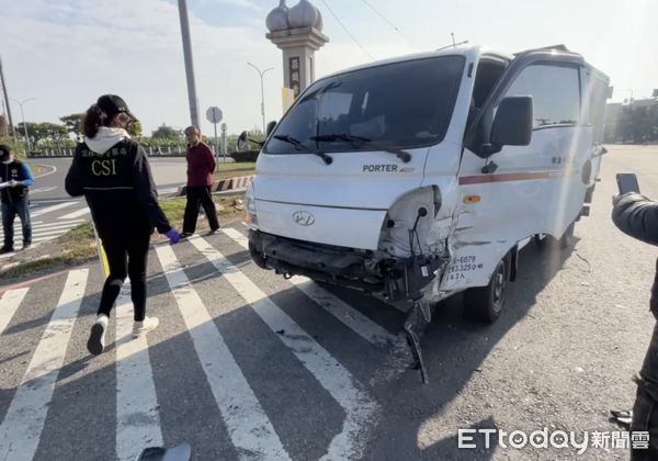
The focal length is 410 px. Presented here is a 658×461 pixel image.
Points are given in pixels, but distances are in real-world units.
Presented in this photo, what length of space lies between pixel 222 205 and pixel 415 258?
8.63 m

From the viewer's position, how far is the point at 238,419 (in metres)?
2.56

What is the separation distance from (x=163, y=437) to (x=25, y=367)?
64.7 inches

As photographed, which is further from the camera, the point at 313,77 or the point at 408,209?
the point at 313,77

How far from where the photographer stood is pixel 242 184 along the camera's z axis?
14.0 metres

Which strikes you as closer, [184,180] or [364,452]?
[364,452]

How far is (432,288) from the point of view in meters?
2.90

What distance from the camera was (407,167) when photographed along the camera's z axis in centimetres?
284

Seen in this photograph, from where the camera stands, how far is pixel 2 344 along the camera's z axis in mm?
3625

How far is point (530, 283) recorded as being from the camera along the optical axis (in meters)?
4.75

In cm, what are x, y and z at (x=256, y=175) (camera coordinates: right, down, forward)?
(-72, -55, 402)

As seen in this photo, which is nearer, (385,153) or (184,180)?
(385,153)

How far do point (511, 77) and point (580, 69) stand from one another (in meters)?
2.23

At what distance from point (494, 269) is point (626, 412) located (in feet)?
4.14

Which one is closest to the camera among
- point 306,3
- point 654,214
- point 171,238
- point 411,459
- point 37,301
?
point 654,214

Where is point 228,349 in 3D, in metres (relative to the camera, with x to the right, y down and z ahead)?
(-0.84, 1.00, 3.44)

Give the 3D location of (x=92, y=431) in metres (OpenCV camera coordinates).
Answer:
(-1.44, 1.23, 2.49)

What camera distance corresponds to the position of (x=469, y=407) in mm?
2641

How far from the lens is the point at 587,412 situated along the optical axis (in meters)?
2.57

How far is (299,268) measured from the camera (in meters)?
3.33

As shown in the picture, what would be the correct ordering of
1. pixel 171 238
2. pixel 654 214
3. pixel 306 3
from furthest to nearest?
pixel 306 3
pixel 171 238
pixel 654 214

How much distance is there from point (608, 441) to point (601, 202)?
9445 mm

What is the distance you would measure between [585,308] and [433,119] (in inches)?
101
